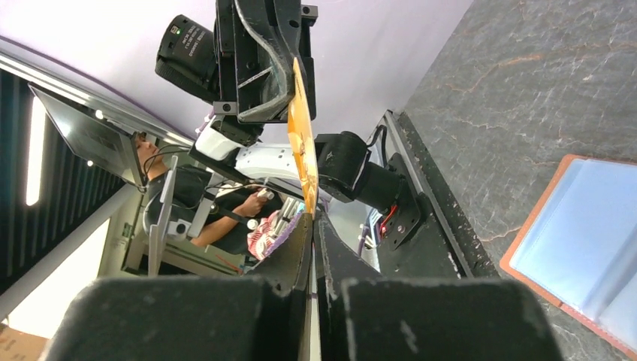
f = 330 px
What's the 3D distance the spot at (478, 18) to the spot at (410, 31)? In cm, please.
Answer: Around 15.7 centimetres.
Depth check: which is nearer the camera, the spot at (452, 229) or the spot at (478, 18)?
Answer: The spot at (452, 229).
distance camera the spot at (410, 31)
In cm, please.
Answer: Around 65.3 centimetres.
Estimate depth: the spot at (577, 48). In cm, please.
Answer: Around 29.8 centimetres.
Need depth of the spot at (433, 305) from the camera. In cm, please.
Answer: Around 3.1 centimetres.
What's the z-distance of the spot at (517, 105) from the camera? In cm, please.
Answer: Around 33.9 centimetres.
